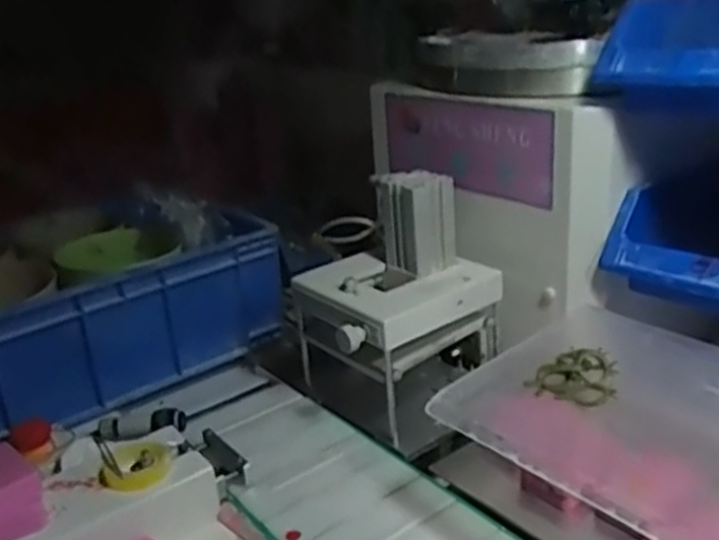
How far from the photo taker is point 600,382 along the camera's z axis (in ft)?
1.505

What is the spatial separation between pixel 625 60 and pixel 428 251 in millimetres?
207

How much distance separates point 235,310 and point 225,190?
0.659 meters

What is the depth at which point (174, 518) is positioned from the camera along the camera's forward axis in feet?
1.668

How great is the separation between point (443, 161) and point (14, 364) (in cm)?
39.6

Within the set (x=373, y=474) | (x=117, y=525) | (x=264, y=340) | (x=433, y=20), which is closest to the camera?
(x=117, y=525)

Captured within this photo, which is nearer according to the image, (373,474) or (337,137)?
(373,474)

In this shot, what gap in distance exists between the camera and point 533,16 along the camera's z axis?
2.211 ft

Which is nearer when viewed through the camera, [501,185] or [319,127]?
[501,185]

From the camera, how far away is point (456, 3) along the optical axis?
4.115ft

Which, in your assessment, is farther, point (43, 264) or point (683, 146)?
point (43, 264)

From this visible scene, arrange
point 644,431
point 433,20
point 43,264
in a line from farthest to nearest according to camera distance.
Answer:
point 433,20 → point 43,264 → point 644,431

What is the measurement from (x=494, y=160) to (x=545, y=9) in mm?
160

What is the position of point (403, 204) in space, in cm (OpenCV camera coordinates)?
(3.5, -5.2, 59.5)

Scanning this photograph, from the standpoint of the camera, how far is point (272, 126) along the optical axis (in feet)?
4.525

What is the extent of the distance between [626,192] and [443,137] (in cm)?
16.4

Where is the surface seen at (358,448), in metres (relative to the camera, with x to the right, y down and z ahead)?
(0.000, 0.137, 0.571)

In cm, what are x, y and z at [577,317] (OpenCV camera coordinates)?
(16.4, 3.6, 56.1)

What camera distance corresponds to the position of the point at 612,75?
1.675 ft

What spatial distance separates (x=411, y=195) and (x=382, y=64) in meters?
0.630

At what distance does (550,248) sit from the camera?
0.669 meters

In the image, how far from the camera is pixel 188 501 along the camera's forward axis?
511 mm

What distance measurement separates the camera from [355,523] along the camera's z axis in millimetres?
501
